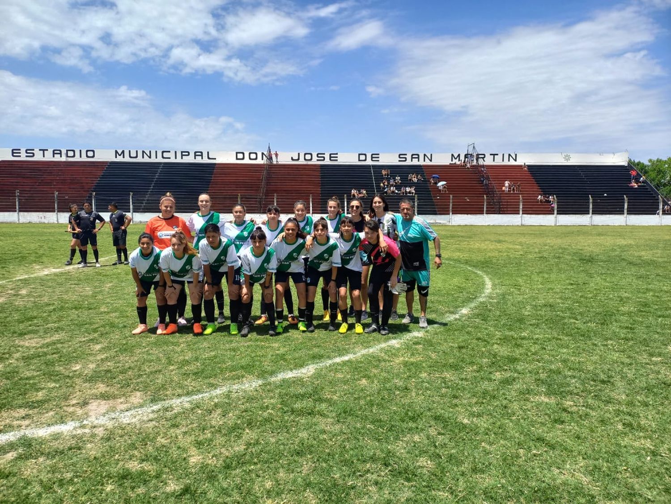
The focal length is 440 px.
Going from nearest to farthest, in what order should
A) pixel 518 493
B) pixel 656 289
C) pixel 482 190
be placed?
pixel 518 493
pixel 656 289
pixel 482 190

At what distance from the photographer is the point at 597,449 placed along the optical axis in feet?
10.6

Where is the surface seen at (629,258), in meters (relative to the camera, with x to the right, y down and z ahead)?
(9.43, 0.22, 13.98)

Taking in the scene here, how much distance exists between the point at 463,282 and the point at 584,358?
516cm

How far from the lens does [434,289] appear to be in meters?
9.45

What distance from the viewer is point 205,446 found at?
3.28m

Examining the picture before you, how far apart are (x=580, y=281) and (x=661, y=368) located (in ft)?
18.9

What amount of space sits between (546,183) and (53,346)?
161 ft

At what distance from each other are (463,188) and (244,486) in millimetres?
43939

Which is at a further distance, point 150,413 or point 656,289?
point 656,289

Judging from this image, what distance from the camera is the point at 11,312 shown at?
722cm

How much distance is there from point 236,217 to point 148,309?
243 centimetres

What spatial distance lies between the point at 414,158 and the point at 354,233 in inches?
1810

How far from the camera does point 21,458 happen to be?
124 inches

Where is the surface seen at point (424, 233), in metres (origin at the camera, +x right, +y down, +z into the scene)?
(1.33, -0.27, 6.51)

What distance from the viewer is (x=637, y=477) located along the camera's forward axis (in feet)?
9.56

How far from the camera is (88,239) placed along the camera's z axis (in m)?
13.2

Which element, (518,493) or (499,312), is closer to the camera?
(518,493)

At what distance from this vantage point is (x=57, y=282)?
32.9 feet

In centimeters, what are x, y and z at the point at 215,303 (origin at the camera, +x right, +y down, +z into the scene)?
(-240, 103, 874)

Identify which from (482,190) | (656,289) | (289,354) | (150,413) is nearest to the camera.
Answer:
(150,413)

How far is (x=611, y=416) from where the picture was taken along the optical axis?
3.74 metres
